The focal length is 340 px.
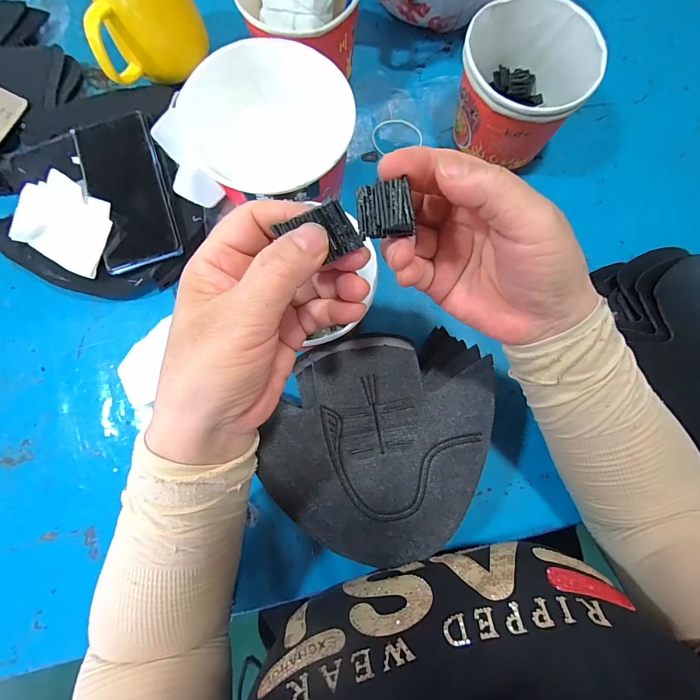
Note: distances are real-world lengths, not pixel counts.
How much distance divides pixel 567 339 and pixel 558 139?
0.32m

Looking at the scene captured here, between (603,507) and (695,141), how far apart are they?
16.68 inches

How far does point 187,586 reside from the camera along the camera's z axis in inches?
8.12

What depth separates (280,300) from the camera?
0.15 m

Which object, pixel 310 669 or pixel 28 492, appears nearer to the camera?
pixel 310 669

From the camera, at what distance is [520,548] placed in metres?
0.22

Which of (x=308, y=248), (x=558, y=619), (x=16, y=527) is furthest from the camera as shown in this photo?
(x=16, y=527)

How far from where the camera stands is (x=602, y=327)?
185 mm

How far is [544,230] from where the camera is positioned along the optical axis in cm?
15.3

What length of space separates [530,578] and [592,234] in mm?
345

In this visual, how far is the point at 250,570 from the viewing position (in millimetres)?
301

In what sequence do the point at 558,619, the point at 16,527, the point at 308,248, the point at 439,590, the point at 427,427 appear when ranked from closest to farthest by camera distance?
the point at 308,248 < the point at 558,619 < the point at 439,590 < the point at 427,427 < the point at 16,527

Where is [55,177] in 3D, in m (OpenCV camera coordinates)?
(-0.276, -0.161, 0.339)

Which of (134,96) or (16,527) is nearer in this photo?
(16,527)

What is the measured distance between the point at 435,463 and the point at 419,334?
12.8 cm

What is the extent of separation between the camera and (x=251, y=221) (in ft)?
0.55

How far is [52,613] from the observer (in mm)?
299

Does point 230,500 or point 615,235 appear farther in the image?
point 615,235

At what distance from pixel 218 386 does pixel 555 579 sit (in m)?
0.22

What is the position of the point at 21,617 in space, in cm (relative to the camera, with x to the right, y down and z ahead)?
(-28.3, 23.2, 29.6)

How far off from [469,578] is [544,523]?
14.0 cm

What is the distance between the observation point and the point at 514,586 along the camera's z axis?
0.19 m

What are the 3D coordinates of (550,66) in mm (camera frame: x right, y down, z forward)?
(199, -278, 332)
